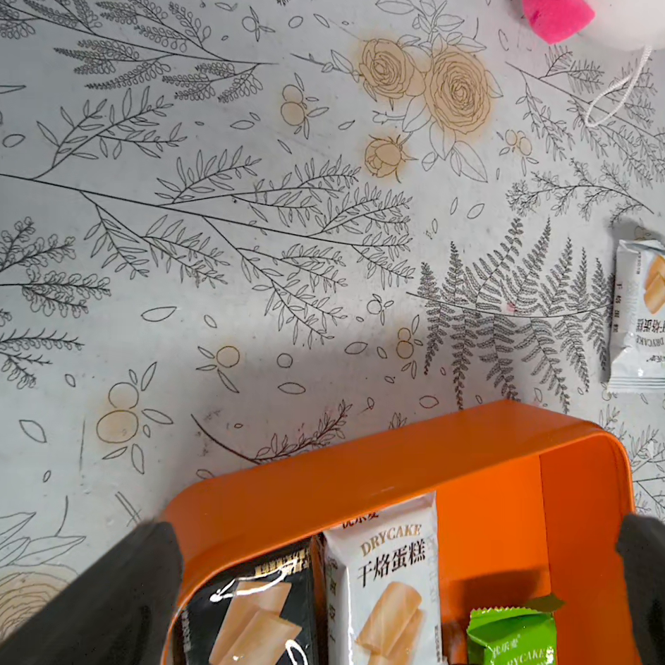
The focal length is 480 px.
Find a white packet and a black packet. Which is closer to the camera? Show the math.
White packet: at (646, 265), depth ≈ 27.7 cm
Black packet: at (256, 582), depth ≈ 15.6 cm
Compare the depths: 15.6 < 27.7
Answer: black packet
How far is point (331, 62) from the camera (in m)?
0.210
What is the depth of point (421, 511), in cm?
18.6
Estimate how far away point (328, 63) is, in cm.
21.0
